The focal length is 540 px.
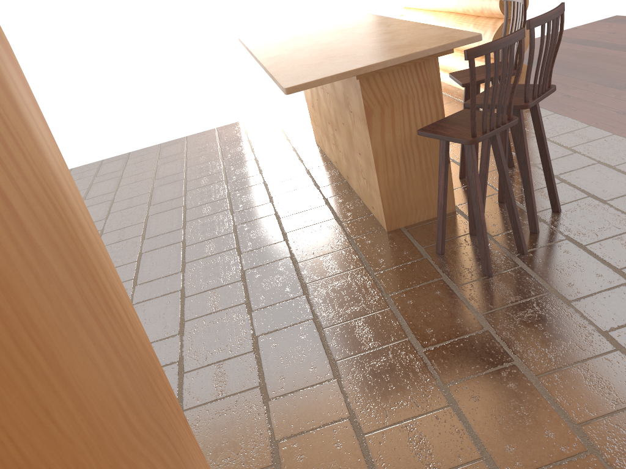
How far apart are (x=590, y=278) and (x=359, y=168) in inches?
74.0

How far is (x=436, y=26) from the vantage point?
3.66 metres

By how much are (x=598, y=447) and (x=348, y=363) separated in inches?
46.3

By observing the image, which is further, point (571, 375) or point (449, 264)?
point (449, 264)

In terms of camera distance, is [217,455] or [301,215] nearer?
[217,455]

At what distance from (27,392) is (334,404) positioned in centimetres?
214

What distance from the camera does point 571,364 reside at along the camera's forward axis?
2.46 metres

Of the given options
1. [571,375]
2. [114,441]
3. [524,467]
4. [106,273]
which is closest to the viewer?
[114,441]

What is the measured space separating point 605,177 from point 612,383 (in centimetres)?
208

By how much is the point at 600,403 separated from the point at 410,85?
2169mm

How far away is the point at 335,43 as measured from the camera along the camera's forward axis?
3984mm

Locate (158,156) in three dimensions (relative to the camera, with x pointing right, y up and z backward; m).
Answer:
(-2.03, 1.02, -7.11)

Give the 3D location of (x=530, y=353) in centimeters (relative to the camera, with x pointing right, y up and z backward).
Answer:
(103, -57, -257)

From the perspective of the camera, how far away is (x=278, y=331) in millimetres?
3179

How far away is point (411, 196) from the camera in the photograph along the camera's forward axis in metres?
3.85

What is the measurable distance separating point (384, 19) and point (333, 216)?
1.70m

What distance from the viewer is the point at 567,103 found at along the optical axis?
5416 millimetres

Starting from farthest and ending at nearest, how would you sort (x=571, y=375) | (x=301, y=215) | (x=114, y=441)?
(x=301, y=215), (x=571, y=375), (x=114, y=441)

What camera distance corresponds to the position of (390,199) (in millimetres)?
3831

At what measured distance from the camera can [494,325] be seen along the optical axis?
9.21ft

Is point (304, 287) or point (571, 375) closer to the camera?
point (571, 375)

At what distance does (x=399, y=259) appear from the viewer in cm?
357

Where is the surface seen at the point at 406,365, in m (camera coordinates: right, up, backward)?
(0.46, -0.65, -2.69)
